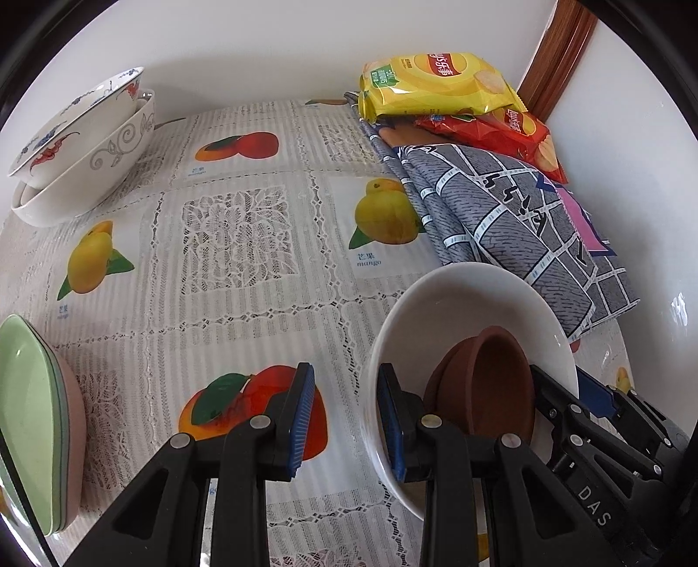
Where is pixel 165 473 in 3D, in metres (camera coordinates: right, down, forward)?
(-0.049, 0.047, 0.050)

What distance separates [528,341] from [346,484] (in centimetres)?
12.7

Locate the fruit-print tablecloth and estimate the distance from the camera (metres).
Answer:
(244, 227), 0.175 metres

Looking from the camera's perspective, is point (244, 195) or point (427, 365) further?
point (244, 195)

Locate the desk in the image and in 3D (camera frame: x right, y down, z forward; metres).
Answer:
(244, 305), at (-0.059, 0.001, 0.153)

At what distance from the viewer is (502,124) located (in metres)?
0.23

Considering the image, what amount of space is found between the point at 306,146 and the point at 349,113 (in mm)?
108

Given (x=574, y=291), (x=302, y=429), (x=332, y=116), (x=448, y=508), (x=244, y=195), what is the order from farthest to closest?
(x=332, y=116), (x=244, y=195), (x=574, y=291), (x=302, y=429), (x=448, y=508)

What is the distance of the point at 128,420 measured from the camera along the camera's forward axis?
0.360ft

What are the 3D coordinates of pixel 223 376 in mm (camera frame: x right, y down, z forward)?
(-67, 40, 134)

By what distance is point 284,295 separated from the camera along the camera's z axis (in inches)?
6.29

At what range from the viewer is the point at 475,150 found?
196mm

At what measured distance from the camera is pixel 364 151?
237 millimetres

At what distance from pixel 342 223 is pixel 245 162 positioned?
11.4cm

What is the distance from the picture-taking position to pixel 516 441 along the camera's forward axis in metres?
0.06

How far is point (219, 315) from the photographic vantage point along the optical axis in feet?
0.48

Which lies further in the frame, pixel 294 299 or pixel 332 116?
pixel 332 116

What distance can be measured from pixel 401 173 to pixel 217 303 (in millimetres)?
179

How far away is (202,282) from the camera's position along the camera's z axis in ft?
0.51
